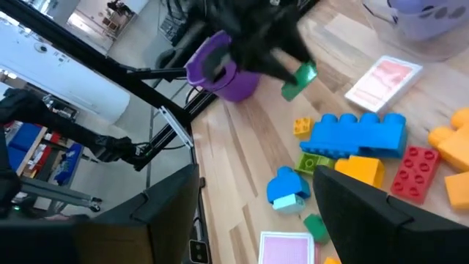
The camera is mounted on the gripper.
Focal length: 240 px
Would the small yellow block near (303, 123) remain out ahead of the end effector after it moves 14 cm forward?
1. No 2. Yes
2. Yes

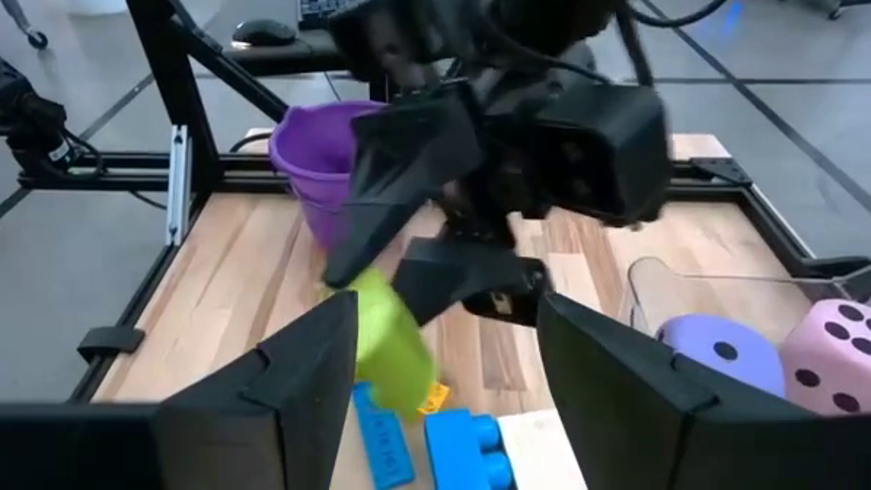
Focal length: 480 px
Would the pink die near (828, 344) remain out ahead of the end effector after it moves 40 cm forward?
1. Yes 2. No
2. No

